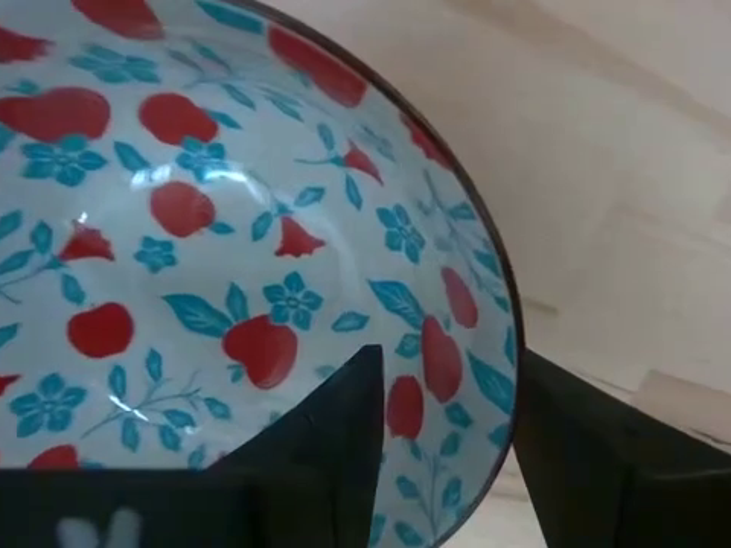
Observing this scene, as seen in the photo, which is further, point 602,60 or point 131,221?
point 131,221

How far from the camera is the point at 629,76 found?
105 millimetres

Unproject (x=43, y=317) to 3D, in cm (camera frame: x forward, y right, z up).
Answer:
(13.7, -8.6, -1.2)

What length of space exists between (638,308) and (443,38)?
0.083 metres

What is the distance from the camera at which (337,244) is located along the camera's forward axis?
134 millimetres

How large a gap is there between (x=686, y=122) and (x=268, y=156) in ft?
0.325

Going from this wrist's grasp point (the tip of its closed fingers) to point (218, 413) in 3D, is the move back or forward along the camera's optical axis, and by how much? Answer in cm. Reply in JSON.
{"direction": "forward", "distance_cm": 4.5}

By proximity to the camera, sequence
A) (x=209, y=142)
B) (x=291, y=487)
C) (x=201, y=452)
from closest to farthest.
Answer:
(x=291, y=487) → (x=209, y=142) → (x=201, y=452)

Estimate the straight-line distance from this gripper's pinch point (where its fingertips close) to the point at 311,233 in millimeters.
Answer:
51

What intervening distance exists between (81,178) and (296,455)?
4.18 inches

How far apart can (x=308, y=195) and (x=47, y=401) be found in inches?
3.56

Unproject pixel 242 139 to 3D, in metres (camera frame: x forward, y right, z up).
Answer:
(0.126, -0.031, 0.034)

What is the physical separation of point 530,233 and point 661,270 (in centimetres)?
3.4

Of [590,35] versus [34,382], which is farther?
[34,382]

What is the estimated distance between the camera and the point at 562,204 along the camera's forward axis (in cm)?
11.8

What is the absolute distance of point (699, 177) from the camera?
11.0 cm

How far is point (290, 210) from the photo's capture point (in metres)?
0.134

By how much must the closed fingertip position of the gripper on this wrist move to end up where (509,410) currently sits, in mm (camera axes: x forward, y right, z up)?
(-14, 11, -8)

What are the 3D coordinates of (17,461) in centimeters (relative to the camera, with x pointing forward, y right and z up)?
(13.3, -9.0, -4.9)

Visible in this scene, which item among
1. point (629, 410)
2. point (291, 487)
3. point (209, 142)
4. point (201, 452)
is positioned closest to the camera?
point (291, 487)

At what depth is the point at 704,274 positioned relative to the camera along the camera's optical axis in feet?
0.388

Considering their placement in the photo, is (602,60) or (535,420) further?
(602,60)

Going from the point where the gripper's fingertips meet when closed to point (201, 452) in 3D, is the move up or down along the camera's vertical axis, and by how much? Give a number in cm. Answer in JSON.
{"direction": "down", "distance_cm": 3.5}

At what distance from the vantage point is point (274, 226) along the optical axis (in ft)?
0.448

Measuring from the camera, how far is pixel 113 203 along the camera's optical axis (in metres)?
0.136

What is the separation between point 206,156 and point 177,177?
1.1 cm

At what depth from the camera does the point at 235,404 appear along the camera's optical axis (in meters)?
0.153
